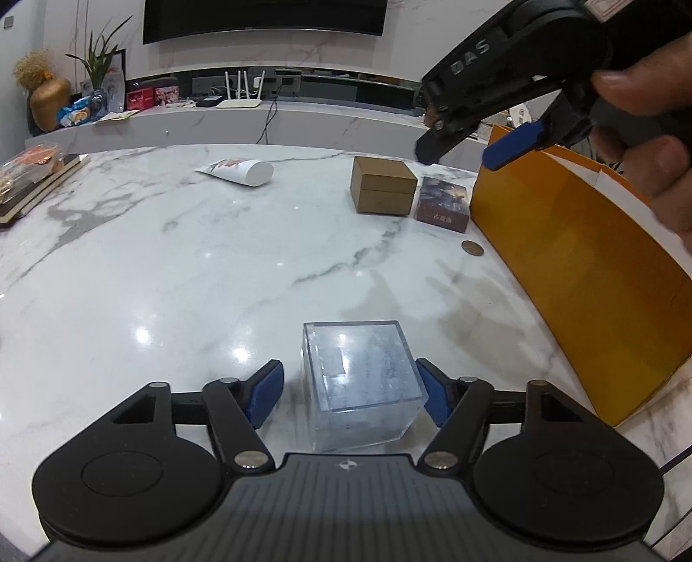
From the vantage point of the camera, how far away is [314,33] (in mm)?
1156

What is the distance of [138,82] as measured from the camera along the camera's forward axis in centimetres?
126.5

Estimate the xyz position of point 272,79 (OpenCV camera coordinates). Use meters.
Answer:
(-0.353, -0.991, 1.281)

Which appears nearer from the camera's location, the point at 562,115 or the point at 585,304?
the point at 562,115

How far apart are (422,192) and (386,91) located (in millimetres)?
1351

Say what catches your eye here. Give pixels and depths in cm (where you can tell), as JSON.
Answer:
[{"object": "marble worktop", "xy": [172, 268], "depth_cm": 22.9}, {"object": "clear cube-shaped box", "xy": [361, 381]}, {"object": "coin", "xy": [472, 248], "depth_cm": 30.3}]

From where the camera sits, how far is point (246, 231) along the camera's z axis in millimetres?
279

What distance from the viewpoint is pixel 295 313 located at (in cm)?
21.0

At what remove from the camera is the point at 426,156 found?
0.170m

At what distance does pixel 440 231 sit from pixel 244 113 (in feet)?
4.078

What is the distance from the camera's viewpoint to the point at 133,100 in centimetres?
125.2

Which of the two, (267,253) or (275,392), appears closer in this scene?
(275,392)

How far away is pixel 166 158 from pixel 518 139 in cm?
47.4

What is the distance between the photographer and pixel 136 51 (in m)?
1.119

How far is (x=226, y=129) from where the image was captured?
124.6 centimetres

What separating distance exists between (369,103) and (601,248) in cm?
153.5

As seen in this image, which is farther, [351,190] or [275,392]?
[351,190]

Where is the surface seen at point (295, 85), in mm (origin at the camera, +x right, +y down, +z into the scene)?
(-248, -971, 1323)
